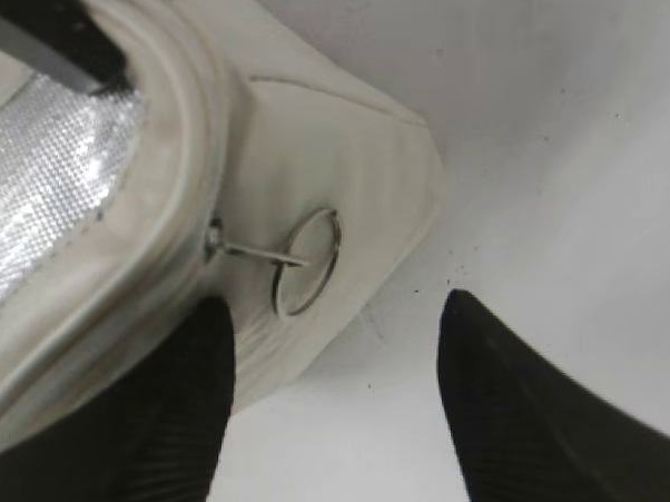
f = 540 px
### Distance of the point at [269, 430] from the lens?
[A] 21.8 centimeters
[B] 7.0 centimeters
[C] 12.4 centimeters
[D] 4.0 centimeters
[A] 21.8 centimeters

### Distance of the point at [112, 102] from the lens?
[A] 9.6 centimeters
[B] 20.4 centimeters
[A] 9.6 centimeters

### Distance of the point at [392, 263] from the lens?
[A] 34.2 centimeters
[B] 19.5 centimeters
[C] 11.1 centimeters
[B] 19.5 centimeters

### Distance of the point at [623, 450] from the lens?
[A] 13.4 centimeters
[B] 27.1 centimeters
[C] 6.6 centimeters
[C] 6.6 centimeters

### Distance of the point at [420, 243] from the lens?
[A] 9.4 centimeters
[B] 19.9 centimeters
[B] 19.9 centimeters

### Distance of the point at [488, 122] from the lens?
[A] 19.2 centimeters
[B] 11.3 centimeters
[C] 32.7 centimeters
[A] 19.2 centimeters

